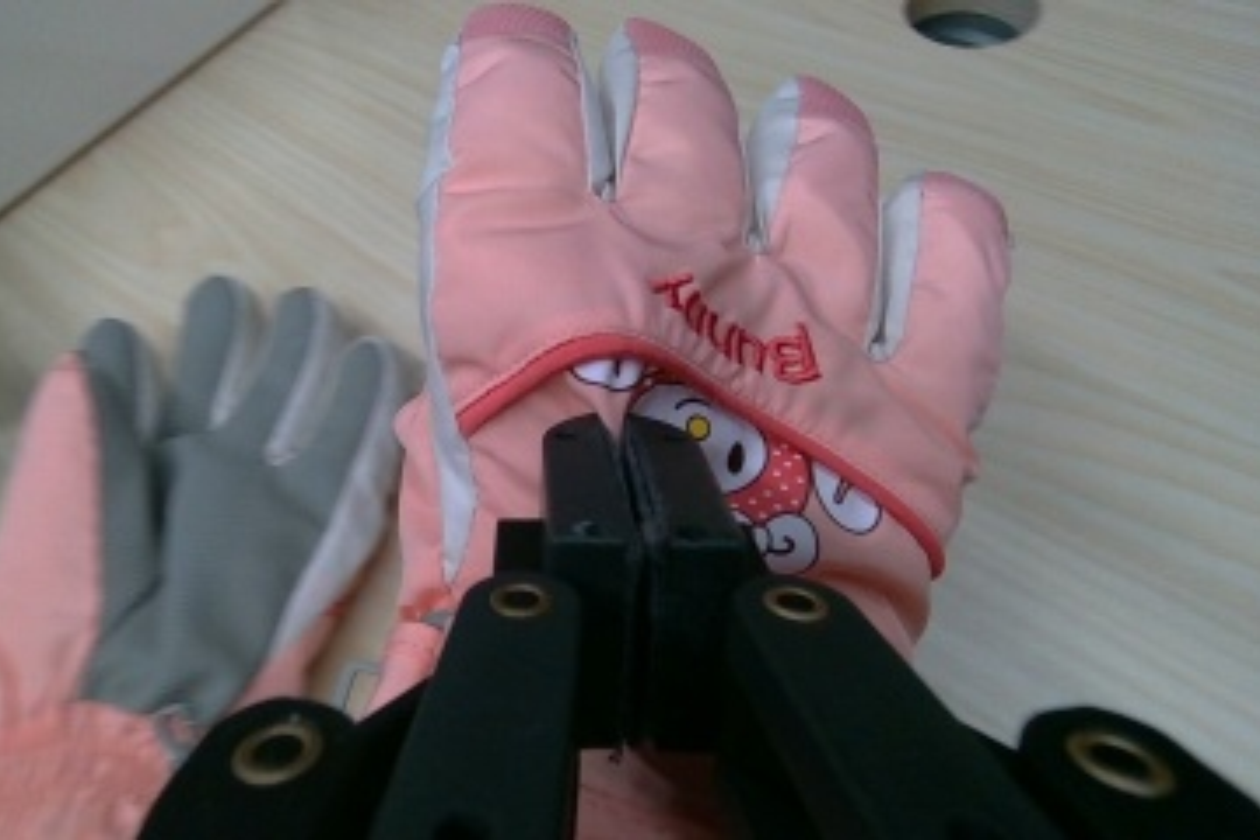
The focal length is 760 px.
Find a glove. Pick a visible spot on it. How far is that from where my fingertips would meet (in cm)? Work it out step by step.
Where the fingertips would meet: pixel (598, 464), depth ≈ 11.2 cm
Glove: pixel (197, 505), depth ≈ 22.3 cm
Forward = object depth − fingertip depth = 22.3 − 11.2 = 11.1 cm
Right of the fingertips ≈ -10.9 cm
Down from the fingertips ≈ 1.9 cm
Straight-line distance = √(forward² + right² + down²) = √(11.1² + (-10.9)² + 1.9²) = 15.7 cm
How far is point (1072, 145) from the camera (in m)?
0.257
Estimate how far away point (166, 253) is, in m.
0.320
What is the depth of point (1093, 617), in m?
0.188
